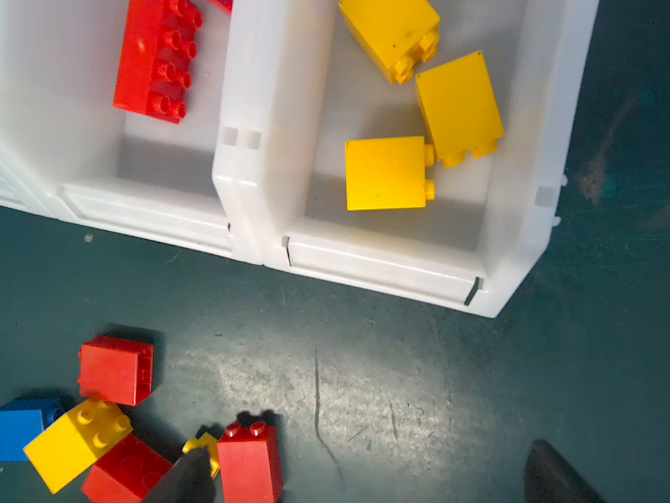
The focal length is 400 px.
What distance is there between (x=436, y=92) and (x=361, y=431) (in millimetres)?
184

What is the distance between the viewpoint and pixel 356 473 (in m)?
0.249

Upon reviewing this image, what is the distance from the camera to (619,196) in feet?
0.674

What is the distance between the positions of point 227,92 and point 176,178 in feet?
0.349

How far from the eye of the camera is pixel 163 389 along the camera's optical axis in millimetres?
267

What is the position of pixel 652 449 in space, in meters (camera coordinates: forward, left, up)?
(0.215, -0.175, -0.102)

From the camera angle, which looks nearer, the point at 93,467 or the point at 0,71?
the point at 0,71

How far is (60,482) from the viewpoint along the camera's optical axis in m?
0.252

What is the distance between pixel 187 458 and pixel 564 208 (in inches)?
8.17

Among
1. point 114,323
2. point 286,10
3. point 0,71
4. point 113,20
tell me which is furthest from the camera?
point 114,323

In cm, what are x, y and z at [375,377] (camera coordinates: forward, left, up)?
(24.1, -2.5, -6.9)

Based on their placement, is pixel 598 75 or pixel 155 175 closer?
pixel 598 75

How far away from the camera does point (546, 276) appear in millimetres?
216

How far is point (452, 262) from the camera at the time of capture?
191mm

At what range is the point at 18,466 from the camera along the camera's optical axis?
294 millimetres

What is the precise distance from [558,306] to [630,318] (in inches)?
1.46

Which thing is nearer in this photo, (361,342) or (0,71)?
(0,71)

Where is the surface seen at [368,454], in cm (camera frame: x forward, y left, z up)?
(24.6, -2.1, -11.5)

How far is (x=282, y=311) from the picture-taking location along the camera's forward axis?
24.7 cm

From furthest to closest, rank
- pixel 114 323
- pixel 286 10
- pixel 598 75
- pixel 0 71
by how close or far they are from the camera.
pixel 114 323 → pixel 598 75 → pixel 0 71 → pixel 286 10

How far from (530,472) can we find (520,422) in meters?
0.156

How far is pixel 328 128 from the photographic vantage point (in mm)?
230

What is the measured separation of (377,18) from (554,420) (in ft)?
0.727
